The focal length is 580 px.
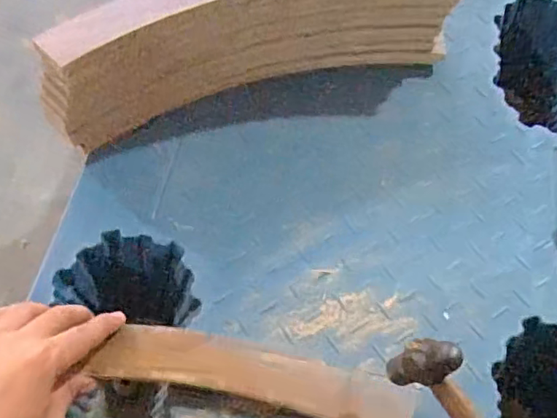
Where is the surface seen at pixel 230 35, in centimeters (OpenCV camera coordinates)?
(-5.0, -17.6, 60.2)

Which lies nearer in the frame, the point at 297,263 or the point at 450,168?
the point at 297,263

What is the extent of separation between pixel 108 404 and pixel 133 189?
0.236 m

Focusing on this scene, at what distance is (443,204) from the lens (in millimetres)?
625

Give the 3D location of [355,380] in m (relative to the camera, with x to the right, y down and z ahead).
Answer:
(0.066, 0.148, 0.499)

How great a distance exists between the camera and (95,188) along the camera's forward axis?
588 millimetres

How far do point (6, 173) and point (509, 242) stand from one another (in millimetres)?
636

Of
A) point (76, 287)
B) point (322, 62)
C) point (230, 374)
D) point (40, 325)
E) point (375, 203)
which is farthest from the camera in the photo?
point (322, 62)

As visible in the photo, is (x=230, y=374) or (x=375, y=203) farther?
(x=375, y=203)

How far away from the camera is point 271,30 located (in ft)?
2.035

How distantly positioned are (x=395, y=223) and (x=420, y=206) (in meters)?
0.035

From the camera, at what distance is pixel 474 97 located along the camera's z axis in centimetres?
69.8

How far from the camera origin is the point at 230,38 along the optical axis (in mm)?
605

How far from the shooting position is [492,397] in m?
0.519

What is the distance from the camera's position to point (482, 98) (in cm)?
69.7

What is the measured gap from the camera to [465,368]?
1.735 ft

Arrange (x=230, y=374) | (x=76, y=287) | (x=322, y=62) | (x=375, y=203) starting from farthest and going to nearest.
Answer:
(x=322, y=62)
(x=375, y=203)
(x=76, y=287)
(x=230, y=374)

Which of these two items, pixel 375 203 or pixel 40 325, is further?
pixel 375 203

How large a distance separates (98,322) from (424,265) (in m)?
0.317

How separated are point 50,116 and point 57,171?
0.250 meters

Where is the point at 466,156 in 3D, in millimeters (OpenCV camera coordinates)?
(205, -56, 658)

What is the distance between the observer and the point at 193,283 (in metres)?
0.551

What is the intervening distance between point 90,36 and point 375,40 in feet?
1.062
